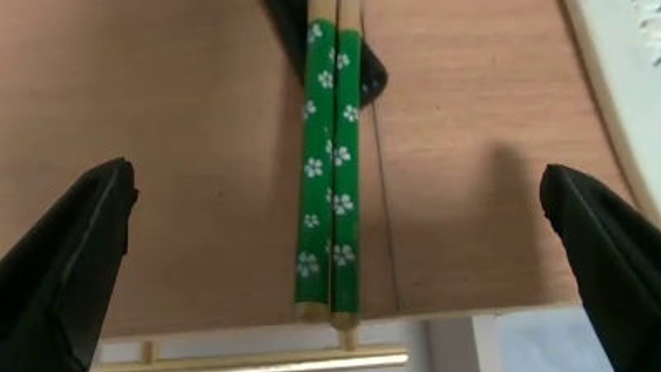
Input: Next: the white sheathed knife @ [653, 44] or the spot at pixel [168, 323], which is closer to the camera? Use a full sentence.
Output: Of the white sheathed knife @ [653, 44] and the spot at pixel [168, 323], nearest the camera position is the spot at pixel [168, 323].
Input: Quick one: depth of the spot at pixel [421, 273]? Use a full sentence.
Output: The photo places the spot at pixel [421, 273] at a depth of 0.136 m.
Input: What is the Euclidean distance between the white sheathed knife @ [653, 44] and the spot at pixel [168, 323]? Use a full sentence.
Output: A straight line from the white sheathed knife @ [653, 44] to the spot at pixel [168, 323] would be 0.147 m long.
